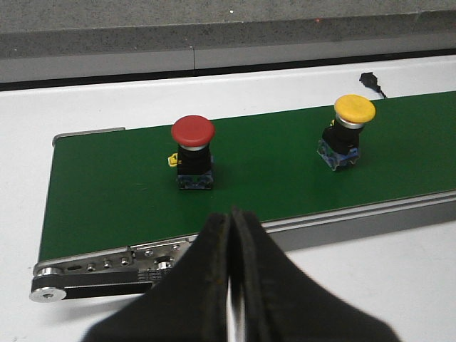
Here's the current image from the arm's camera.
From the camera's view, to reach the red button, which way must the small black connector travel horizontally? Answer in JSON. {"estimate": "left"}
If the red button stays put, does the small black connector need a nudge closer to the camera or farther from the camera to meet it? Answer in JSON. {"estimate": "closer"}
Answer up or down. In the frame, which way is the small black connector from the red button? Answer in JSON. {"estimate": "up"}
